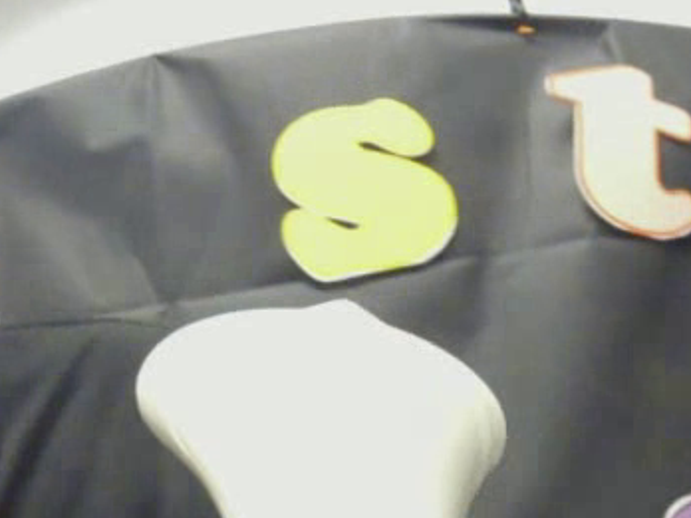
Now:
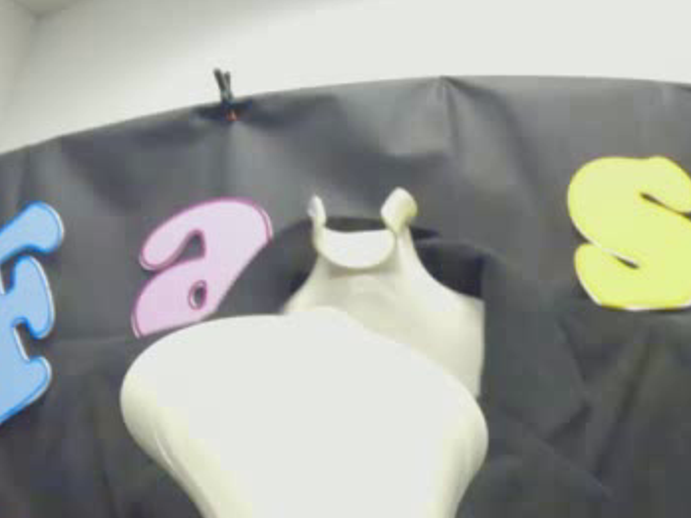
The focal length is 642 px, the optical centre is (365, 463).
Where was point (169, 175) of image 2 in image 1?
out of view
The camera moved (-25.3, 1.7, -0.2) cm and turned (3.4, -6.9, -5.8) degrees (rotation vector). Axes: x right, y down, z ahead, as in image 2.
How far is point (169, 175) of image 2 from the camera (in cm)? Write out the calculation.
Same point in image 1: out of view, so can't triangulate
Depth by eye ~ 67.9 cm
